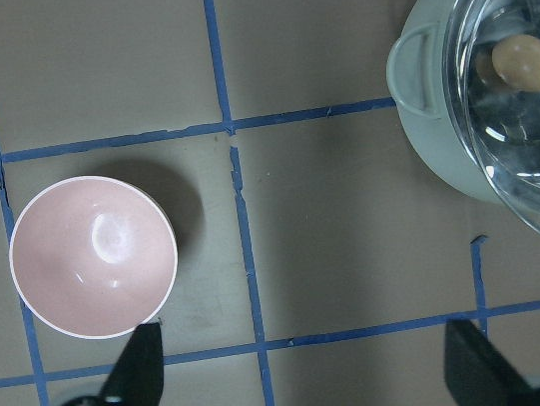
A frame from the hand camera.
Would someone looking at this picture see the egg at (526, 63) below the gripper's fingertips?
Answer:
no
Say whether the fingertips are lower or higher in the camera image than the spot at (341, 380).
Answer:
higher
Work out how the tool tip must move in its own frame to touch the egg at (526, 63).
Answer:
20.9 cm to the right, then 11.9 cm up, then 24.9 cm forward
